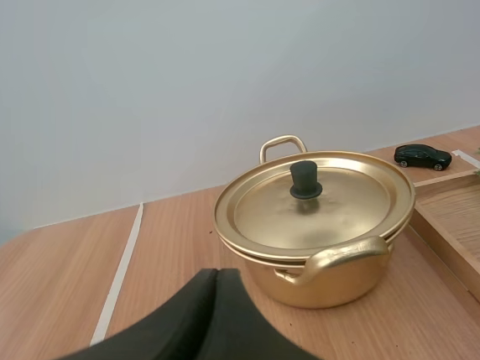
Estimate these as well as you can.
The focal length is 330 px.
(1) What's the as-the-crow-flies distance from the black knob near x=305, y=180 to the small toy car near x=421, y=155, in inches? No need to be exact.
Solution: ~9 in.
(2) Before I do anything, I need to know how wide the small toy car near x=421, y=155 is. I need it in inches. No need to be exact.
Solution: ~1 in.
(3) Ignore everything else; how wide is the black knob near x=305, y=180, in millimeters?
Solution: ~21 mm.
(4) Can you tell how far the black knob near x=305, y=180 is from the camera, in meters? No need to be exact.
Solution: ~0.27 m.
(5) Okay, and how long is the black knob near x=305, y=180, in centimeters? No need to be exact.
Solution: ~3 cm.
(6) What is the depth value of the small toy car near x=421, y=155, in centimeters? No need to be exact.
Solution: ~42 cm.
